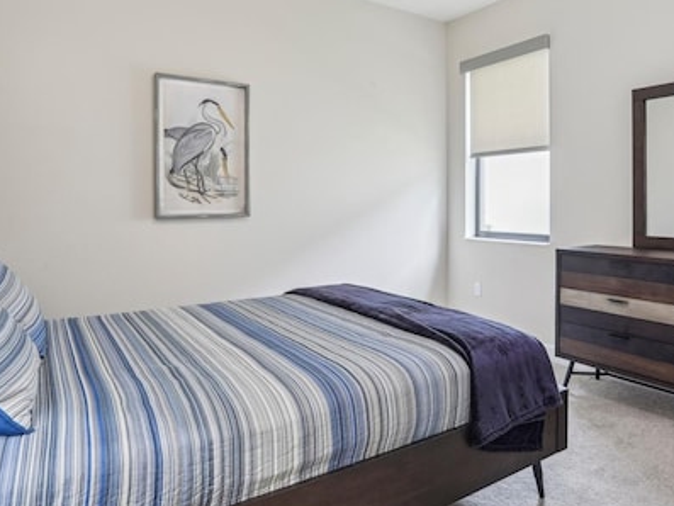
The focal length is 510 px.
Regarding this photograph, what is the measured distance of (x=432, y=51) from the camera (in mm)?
4401

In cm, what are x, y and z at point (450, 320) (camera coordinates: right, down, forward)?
(47, 27, 209)

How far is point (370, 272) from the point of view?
13.9 feet

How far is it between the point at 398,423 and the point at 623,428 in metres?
1.65

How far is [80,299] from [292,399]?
2.24 meters

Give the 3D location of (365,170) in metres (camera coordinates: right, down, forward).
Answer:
(0.25, -0.68, 4.14)

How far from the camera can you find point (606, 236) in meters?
3.25

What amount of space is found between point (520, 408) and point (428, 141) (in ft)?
10.1

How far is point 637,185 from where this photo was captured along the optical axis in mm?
2985

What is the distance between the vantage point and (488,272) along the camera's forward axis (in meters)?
4.21

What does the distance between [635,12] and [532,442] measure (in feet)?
9.04

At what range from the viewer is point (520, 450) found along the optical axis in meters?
1.81

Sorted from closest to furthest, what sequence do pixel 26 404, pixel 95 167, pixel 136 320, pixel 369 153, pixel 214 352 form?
pixel 26 404, pixel 214 352, pixel 136 320, pixel 95 167, pixel 369 153

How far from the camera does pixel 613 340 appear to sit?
8.99 ft

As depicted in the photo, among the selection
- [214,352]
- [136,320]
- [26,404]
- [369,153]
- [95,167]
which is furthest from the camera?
[369,153]

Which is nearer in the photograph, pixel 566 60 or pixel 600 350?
pixel 600 350

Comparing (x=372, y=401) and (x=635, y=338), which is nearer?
(x=372, y=401)

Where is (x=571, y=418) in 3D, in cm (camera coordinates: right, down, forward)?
(127, 89, 270)

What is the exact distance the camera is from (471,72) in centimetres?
424

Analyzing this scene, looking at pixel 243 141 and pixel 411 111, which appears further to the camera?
pixel 411 111

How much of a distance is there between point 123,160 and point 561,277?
2.76m

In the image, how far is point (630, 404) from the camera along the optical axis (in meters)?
2.80

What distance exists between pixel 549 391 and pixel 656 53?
7.72 feet
